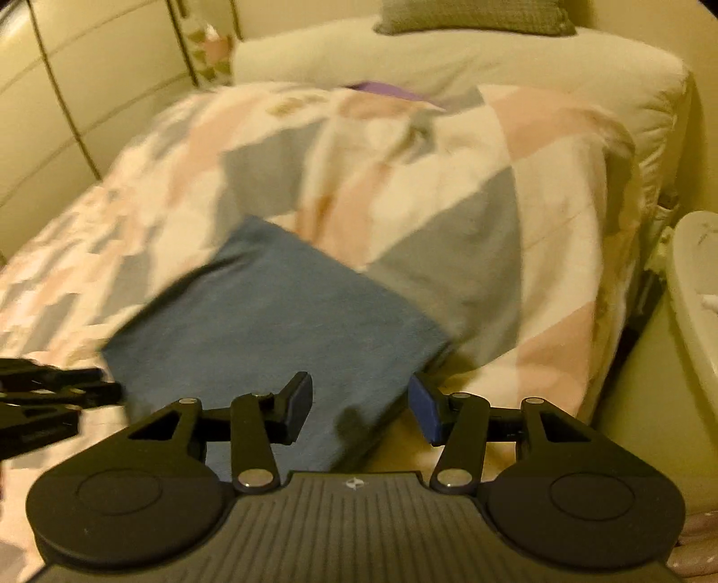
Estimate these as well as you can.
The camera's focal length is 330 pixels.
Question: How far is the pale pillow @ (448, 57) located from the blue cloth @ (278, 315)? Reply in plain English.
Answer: Best guess: 23.0 in.

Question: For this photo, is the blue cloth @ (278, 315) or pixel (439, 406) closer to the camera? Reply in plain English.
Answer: I'd say pixel (439, 406).

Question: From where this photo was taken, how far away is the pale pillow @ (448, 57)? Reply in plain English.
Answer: I'd say 19.3 in.

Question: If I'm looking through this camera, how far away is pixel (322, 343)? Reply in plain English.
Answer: 8.9 in from the camera.

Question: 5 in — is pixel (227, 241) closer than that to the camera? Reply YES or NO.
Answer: NO

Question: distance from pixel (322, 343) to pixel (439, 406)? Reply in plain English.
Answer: That's roughly 5.4 in.

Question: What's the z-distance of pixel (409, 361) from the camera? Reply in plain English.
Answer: Pixel (409, 361) sits about 8.2 in away.

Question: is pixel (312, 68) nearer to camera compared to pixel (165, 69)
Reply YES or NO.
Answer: YES

